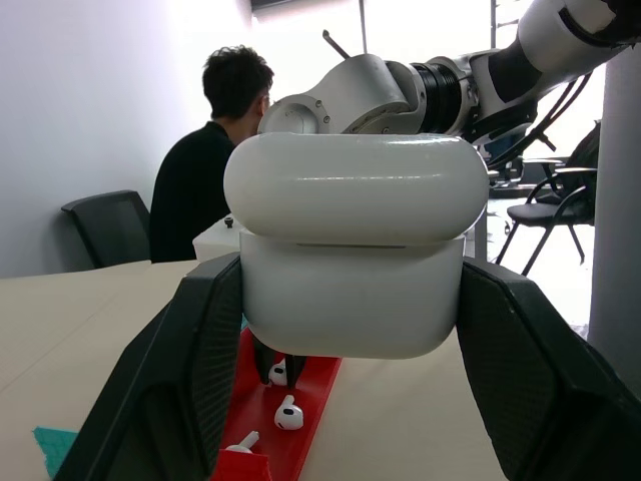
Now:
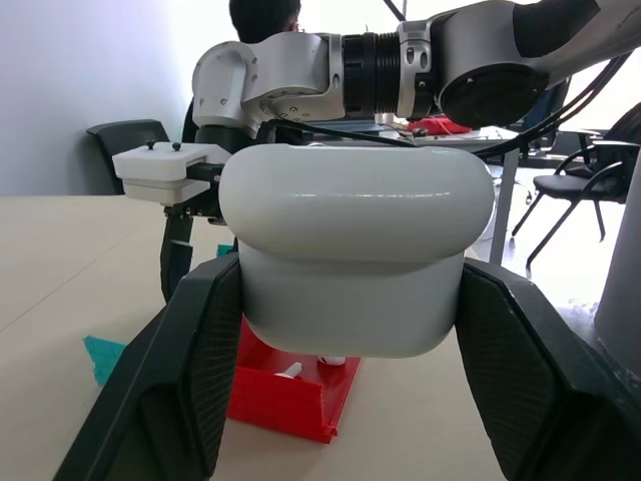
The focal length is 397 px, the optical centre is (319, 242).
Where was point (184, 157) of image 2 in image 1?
moved
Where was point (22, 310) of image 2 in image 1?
out of view
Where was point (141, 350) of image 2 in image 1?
on the gripper
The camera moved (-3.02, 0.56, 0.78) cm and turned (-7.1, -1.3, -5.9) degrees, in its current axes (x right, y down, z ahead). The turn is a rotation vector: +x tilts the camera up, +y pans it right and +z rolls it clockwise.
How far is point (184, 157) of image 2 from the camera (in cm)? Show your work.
In image 1: it moved, so can't triangulate
Depth ≈ 22.5 cm
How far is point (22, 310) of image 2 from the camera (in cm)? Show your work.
In image 1: out of view, so can't triangulate
Depth ≈ 35.0 cm
